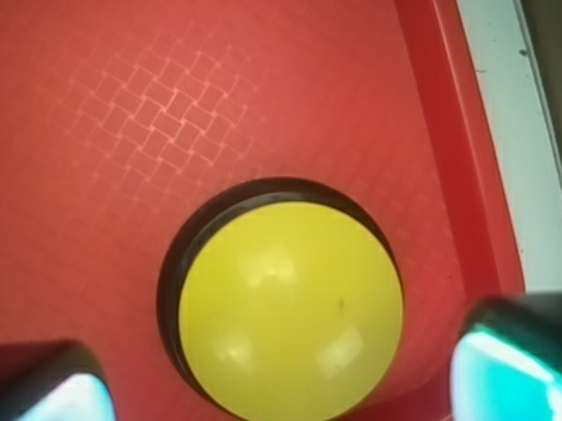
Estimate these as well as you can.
**what is distance of the spot at <417, 394> to the camera
[a] 1.688 m
[b] 0.381 m
[c] 0.181 m
[d] 0.801 m**
c

**What's the spatial distance between the spot at <417, 394> and the spot at <424, 3>?
[a] 0.151 m
[b] 0.092 m
[c] 0.056 m**
a

**Which is closest to the camera between the spot at <286, 203> and the spot at <121, 90>?
[a] the spot at <286, 203>
[b] the spot at <121, 90>**
a

**How far from the camera would you say the spot at <550, 147> is?
[a] 0.777 m
[b] 0.194 m
[c] 0.389 m**
b

